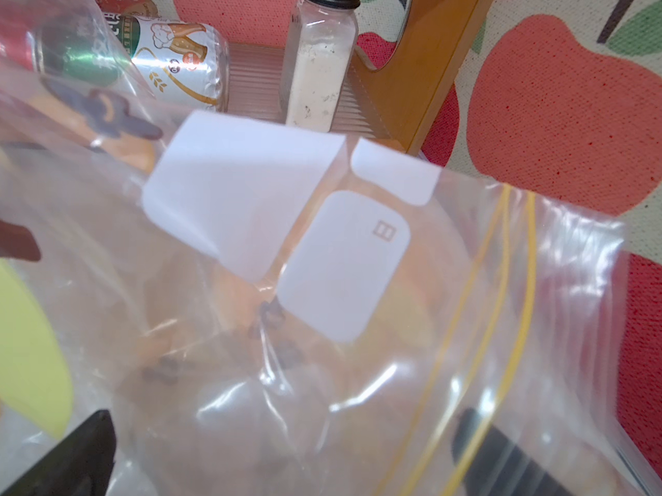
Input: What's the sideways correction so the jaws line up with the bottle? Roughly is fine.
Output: 3 centimeters right
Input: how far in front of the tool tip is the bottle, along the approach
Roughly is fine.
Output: approximately 21 centimeters
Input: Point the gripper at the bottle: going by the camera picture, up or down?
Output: up
